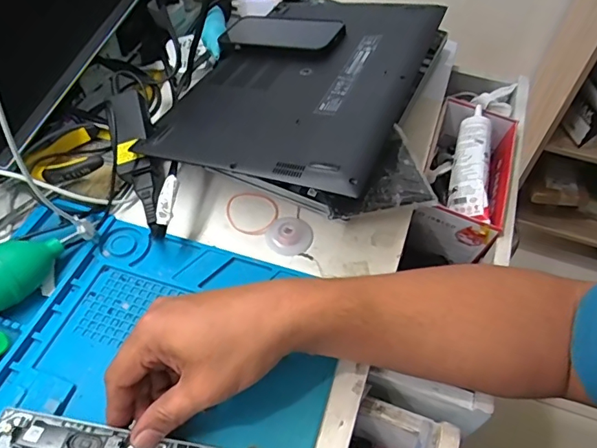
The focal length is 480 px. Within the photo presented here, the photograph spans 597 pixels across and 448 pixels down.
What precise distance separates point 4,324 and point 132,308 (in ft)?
0.33

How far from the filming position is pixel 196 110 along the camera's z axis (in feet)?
1.67

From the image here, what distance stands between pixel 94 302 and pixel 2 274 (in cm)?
7.4

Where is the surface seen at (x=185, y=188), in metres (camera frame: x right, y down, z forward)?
(-0.119, -0.037, 0.503)

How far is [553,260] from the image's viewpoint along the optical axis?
1.36 meters

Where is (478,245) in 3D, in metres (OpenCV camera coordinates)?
(0.194, 0.023, 0.514)

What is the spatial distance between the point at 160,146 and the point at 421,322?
291mm

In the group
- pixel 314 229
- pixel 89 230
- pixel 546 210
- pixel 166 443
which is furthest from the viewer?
pixel 546 210

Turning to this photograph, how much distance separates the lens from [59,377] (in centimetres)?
37.2

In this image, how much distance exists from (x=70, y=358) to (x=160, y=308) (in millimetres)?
120

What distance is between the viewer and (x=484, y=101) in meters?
0.66

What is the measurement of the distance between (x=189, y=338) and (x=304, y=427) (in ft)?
0.41

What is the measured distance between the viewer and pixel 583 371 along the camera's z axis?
0.33 meters

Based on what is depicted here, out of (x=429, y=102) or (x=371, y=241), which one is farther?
(x=429, y=102)

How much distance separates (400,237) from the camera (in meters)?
0.47

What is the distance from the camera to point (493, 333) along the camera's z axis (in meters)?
0.34

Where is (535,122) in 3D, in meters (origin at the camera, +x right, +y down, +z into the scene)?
(0.550, -0.236, 1.105)

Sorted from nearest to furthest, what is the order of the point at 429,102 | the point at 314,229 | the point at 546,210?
the point at 314,229, the point at 429,102, the point at 546,210

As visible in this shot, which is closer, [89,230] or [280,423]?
[280,423]

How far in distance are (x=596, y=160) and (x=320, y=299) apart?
3.395 ft

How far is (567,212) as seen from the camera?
4.208 ft

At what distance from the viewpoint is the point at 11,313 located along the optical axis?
0.40m

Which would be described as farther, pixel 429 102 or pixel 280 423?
pixel 429 102
